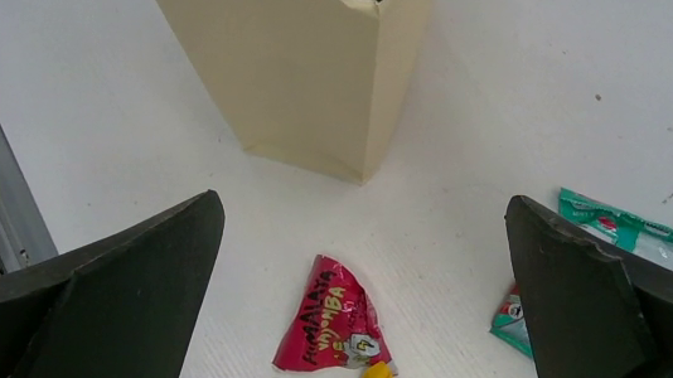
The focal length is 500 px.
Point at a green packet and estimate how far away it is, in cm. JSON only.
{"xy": [657, 243], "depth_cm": 40.6}
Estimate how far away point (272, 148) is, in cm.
41.8
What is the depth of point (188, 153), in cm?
43.3
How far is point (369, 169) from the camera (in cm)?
40.5
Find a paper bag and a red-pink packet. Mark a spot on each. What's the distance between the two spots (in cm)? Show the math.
Paper bag: at (304, 68), depth ≈ 25.7 cm
Red-pink packet: at (335, 332), depth ≈ 36.5 cm
Offset across the image ≈ 17.7 cm
Depth offset = 36.5 − 25.7 = 10.8 cm
Distance = √(offset across the image² + depth offset²) = √(17.7² + 10.8²) = 20.7 cm
